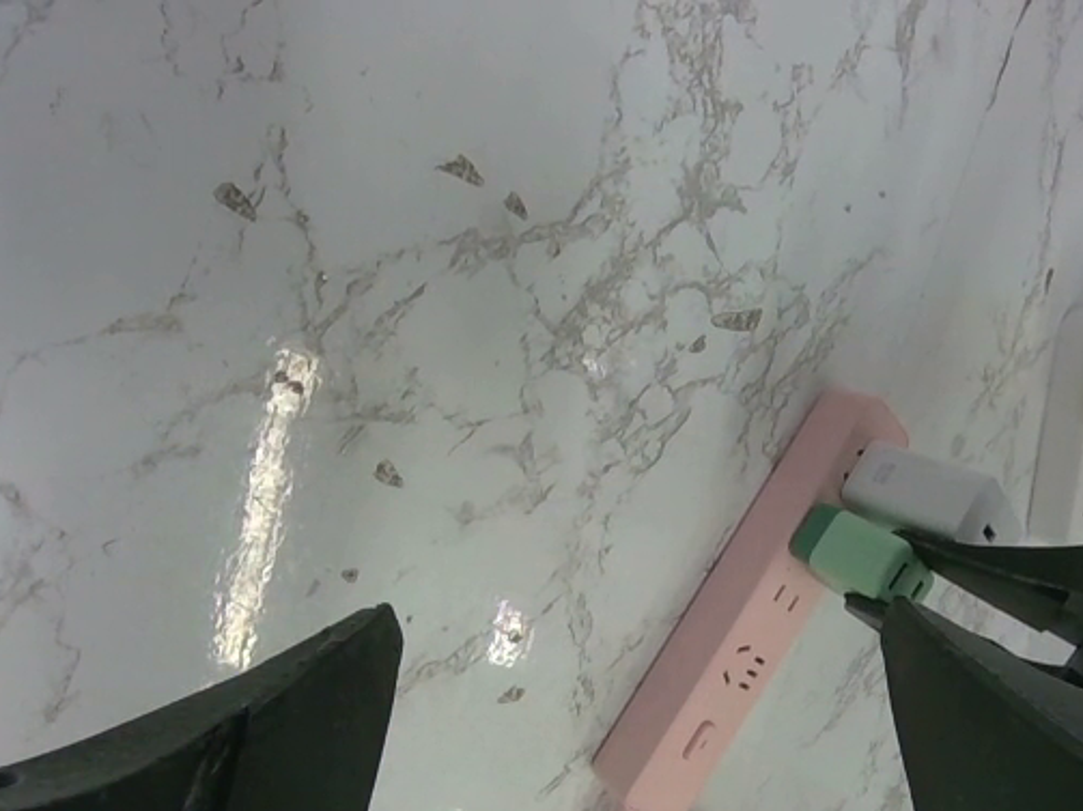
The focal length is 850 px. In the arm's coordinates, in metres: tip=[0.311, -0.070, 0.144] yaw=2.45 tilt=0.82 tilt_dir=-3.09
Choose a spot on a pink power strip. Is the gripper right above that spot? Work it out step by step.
Pink power strip: pixel (748, 614)
Spot straight below the gripper: (358, 455)
Gap right in the image ≈ 0.146 m
Gap up in the image ≈ -0.091 m
Image right, in the arm's axes = (cos(yaw), sin(yaw)) = (cos(2.45), sin(2.45)) = (-0.770, 0.638)
Image up, in the arm's axes = (-sin(yaw), cos(yaw)) = (-0.638, -0.770)
Move = gap right * image right + gap up * image up = 0.146 * (-0.770, 0.638) + (-0.091) * (-0.638, -0.770) = (-0.054, 0.163) m
New position = tip + move = (0.311, -0.070) + (-0.054, 0.163) = (0.257, 0.093) m
Distance to move = sqrt((-0.054)^2 + 0.163^2) = 0.172 m
Lined up (within 0.02 m)? 0.172 >= 0.02, so no
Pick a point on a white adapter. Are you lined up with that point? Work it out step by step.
White adapter: pixel (896, 485)
Spot straight below the gripper: (358, 455)
Gap right in the image ≈ 0.202 m
Gap up in the image ≈ -0.040 m
Image right, in the arm's axes = (cos(yaw), sin(yaw)) = (cos(2.45), sin(2.45)) = (-0.770, 0.638)
Image up, in the arm's axes = (-sin(yaw), cos(yaw)) = (-0.638, -0.770)
Move = gap right * image right + gap up * image up = 0.202 * (-0.770, 0.638) + (-0.040) * (-0.638, -0.770) = (-0.130, 0.160) m
New position = tip + move = (0.311, -0.070) + (-0.130, 0.160) = (0.181, 0.090) m
Distance to move = sqrt((-0.130)^2 + 0.160^2) = 0.206 m
Lined up (within 0.02 m)? 0.206 >= 0.02, so no
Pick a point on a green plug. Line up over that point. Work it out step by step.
Green plug: pixel (847, 549)
Spot straight below the gripper: (358, 455)
Gap right in the image ≈ 0.175 m
Gap up in the image ≈ -0.062 m
Image right, in the arm's axes = (cos(yaw), sin(yaw)) = (cos(2.45), sin(2.45)) = (-0.770, 0.638)
Image up, in the arm's axes = (-sin(yaw), cos(yaw)) = (-0.638, -0.770)
Move = gap right * image right + gap up * image up = 0.175 * (-0.770, 0.638) + (-0.062) * (-0.638, -0.770) = (-0.095, 0.159) m
New position = tip + move = (0.311, -0.070) + (-0.095, 0.159) = (0.216, 0.089) m
Distance to move = sqrt((-0.095)^2 + 0.159^2) = 0.185 m
Lined up already (within 0.02 m)? 0.185 >= 0.02, so no
